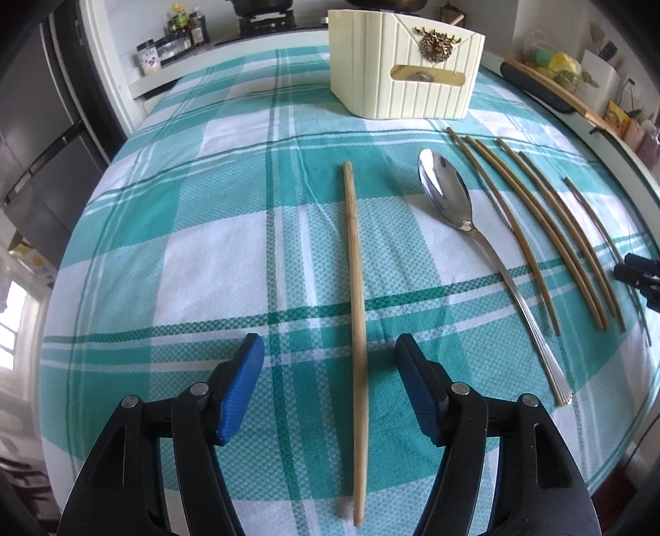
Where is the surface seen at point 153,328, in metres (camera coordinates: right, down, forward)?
(-0.108, 0.034, 0.128)

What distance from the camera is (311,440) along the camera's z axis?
0.100 meters

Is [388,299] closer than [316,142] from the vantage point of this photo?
Yes

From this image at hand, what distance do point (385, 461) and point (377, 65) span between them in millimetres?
299

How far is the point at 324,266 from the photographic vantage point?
14.7cm

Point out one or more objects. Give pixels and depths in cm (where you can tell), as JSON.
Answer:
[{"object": "steel spoon", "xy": [447, 193], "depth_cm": 15.6}, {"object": "cream utensil holder", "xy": [402, 69], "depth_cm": 18.5}, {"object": "pale bamboo chopstick", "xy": [355, 264], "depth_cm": 14.3}, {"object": "green-and-white checked tablecloth", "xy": [185, 256], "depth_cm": 15.5}, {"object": "dark fridge", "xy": [29, 123]}]

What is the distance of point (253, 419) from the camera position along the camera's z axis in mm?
105

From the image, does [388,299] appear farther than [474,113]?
No

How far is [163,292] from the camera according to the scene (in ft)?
0.463

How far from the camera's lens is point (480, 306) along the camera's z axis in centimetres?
13.0

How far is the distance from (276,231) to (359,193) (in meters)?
0.066

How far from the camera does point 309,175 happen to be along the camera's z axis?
189 mm

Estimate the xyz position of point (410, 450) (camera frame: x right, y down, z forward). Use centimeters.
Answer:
(3.9, 8.3, 9.4)

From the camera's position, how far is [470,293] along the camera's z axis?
0.440 ft

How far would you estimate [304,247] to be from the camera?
15.3 centimetres

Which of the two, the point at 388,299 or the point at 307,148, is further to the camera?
the point at 307,148

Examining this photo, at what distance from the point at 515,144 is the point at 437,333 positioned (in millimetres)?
286

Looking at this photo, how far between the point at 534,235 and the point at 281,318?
20.2cm
